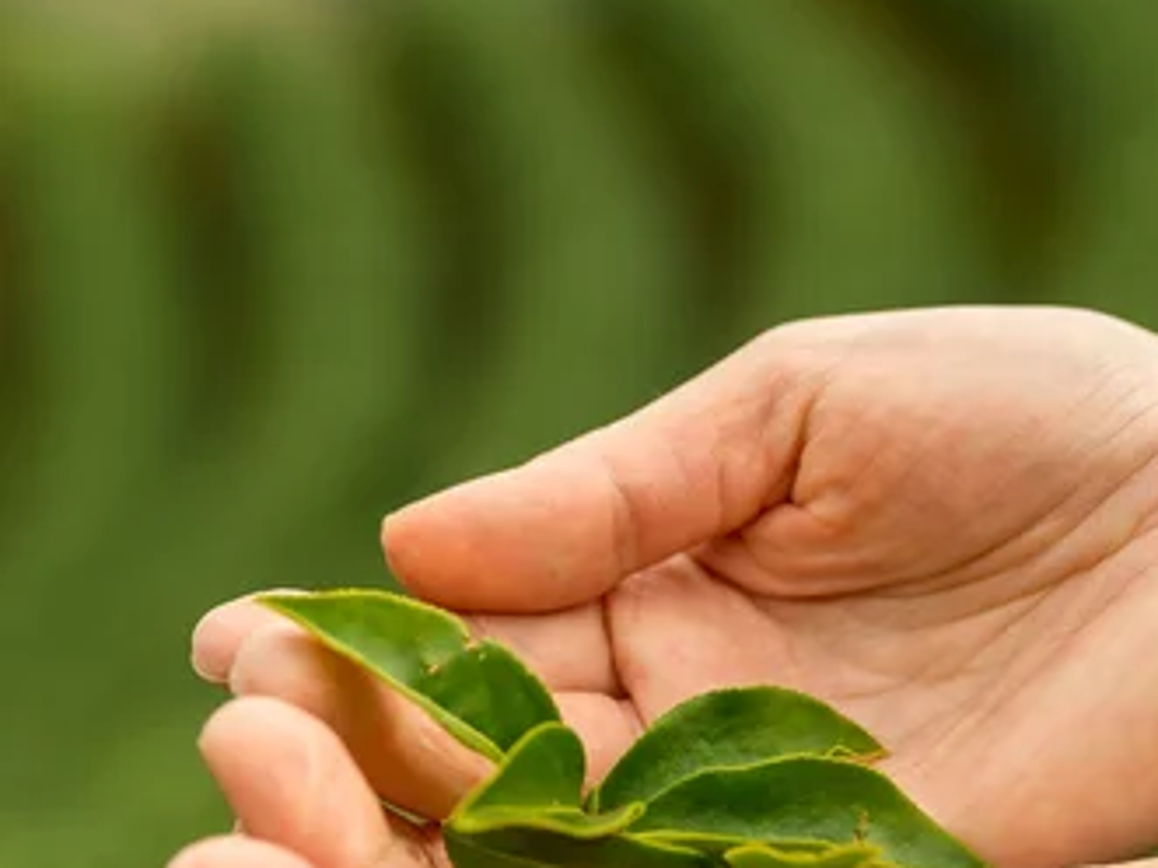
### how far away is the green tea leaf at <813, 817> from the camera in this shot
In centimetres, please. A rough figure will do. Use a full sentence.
The estimated depth of the green tea leaf at <813, 817> from the camera is 50 centimetres.

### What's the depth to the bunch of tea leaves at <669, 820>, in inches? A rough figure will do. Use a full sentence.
Measured from the camera, the bunch of tea leaves at <669, 820> is 20 inches away.

